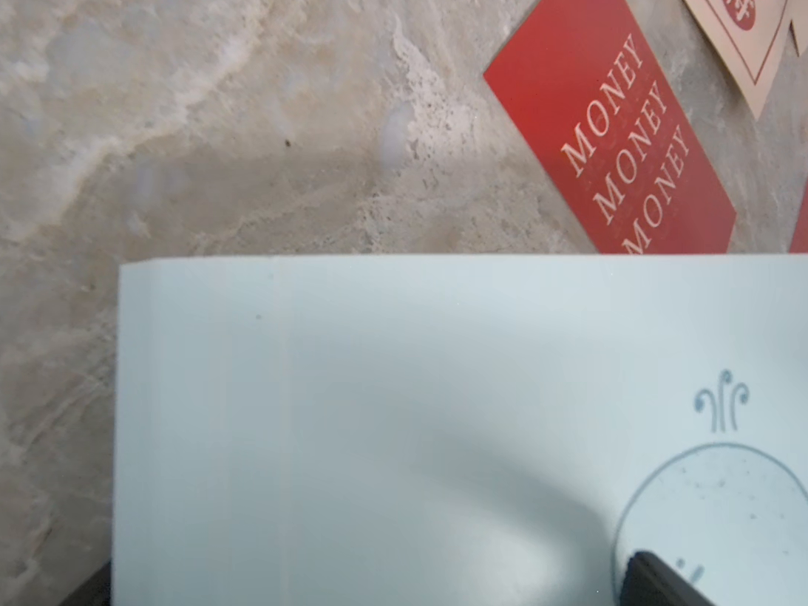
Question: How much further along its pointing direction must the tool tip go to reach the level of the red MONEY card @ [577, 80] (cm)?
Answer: 13.3 cm

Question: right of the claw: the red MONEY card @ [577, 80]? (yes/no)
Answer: yes

